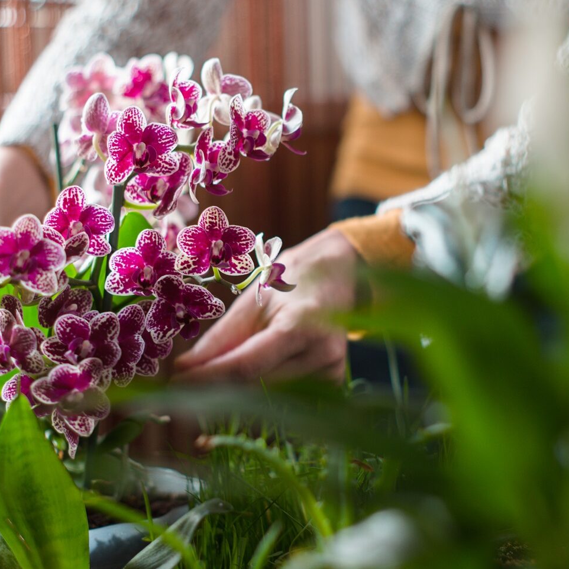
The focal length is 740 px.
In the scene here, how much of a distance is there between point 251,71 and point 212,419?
3.36 ft

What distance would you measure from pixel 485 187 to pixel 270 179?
0.96 m

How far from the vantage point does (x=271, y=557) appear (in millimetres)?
371

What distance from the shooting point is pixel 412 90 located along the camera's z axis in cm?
105

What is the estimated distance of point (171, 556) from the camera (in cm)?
30

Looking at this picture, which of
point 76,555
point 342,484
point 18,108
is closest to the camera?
point 342,484

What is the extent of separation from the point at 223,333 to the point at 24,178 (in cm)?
26

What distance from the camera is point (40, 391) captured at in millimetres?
324

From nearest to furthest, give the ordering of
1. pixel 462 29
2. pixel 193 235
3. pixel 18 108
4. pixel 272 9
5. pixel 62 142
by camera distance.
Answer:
1. pixel 193 235
2. pixel 62 142
3. pixel 18 108
4. pixel 462 29
5. pixel 272 9

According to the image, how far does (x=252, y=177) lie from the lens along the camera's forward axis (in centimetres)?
144

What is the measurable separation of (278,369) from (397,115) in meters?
0.72

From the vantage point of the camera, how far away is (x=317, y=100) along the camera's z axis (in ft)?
5.20

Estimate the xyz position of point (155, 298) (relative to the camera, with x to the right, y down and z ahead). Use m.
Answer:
(-0.07, 0.01, 0.38)

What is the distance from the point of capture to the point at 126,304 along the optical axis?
1.31 feet

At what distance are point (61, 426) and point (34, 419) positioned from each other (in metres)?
0.05

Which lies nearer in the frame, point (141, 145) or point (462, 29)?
point (141, 145)

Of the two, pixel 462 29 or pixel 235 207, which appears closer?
pixel 462 29

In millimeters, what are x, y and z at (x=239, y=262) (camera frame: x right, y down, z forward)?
(-23, -11, 369)

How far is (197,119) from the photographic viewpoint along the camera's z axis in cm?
39

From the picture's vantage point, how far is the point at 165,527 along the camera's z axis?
1.19ft

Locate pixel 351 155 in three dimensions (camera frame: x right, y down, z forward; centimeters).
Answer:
(11, -20, 115)

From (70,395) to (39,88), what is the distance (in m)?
0.44

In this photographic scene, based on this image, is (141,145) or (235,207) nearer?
(141,145)
